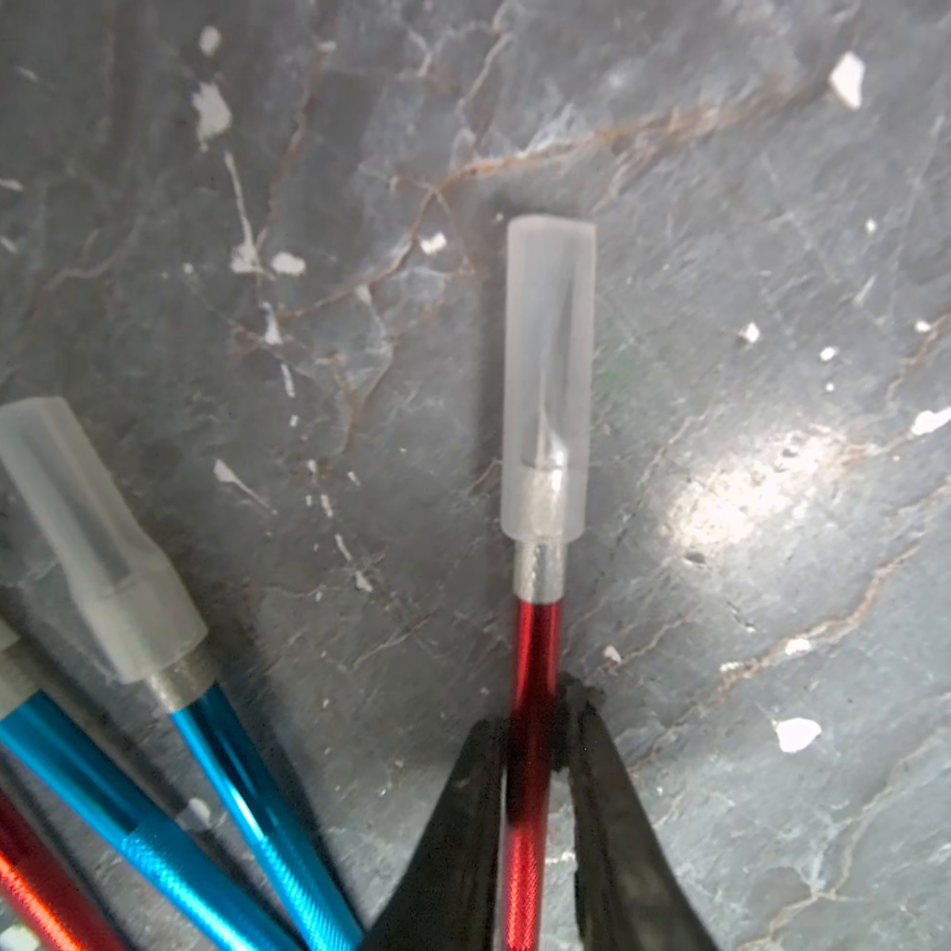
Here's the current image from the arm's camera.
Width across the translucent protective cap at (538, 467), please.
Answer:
1.2 cm
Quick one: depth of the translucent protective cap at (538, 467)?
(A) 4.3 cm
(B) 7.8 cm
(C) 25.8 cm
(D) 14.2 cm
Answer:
B
